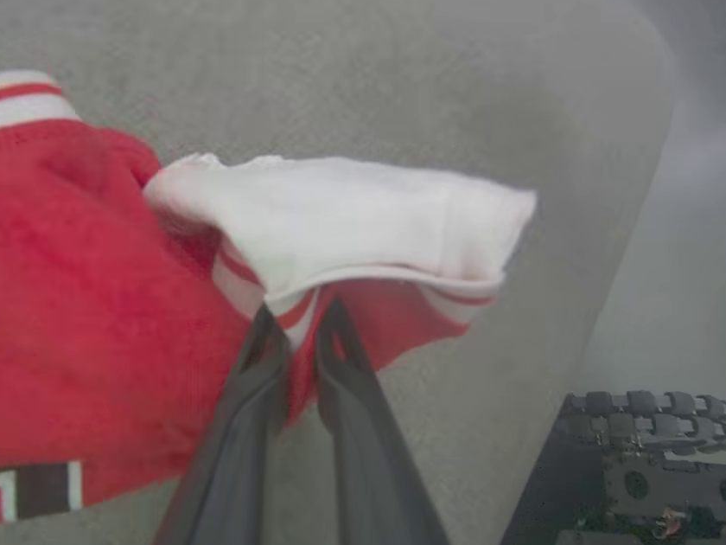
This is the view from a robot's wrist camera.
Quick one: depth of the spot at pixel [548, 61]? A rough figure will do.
30 cm

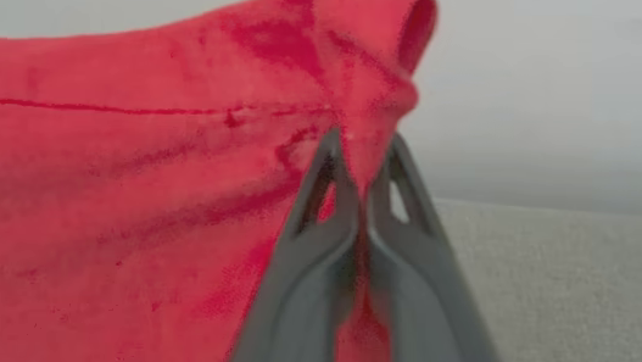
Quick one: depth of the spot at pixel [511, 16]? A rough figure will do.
48 cm

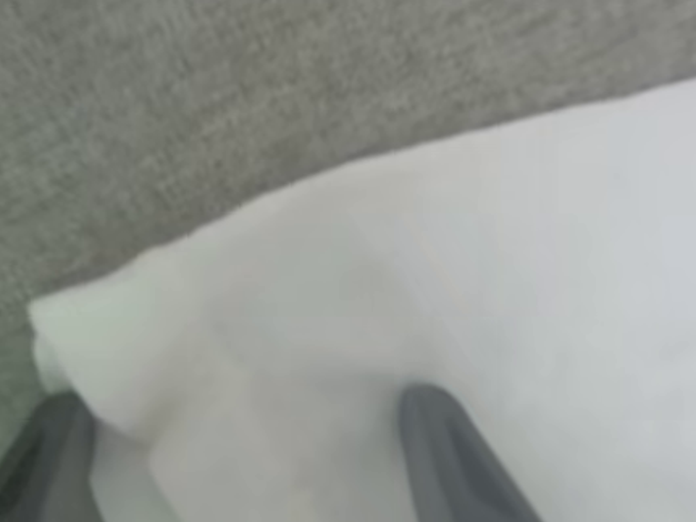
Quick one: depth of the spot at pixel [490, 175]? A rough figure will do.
9 cm

